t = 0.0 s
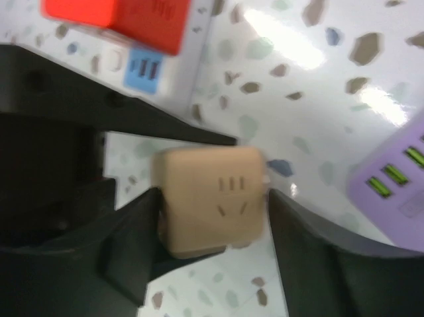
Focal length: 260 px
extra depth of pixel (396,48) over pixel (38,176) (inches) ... 1.4
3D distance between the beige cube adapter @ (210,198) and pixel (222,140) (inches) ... 1.5
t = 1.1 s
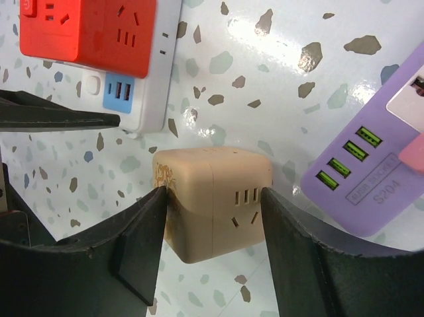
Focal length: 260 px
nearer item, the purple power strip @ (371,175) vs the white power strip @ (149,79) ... purple power strip
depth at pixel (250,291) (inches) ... 8.3
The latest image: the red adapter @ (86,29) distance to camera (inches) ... 5.7
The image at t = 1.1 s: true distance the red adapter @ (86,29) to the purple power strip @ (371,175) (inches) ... 6.9
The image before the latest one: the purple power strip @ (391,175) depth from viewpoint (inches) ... 5.1
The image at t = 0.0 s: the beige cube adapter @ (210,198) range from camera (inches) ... 5.3
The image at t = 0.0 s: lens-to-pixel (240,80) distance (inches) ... 7.5
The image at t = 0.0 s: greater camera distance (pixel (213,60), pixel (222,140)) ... pixel (213,60)
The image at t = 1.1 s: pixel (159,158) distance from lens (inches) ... 6.1
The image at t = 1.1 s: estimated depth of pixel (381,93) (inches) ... 5.1
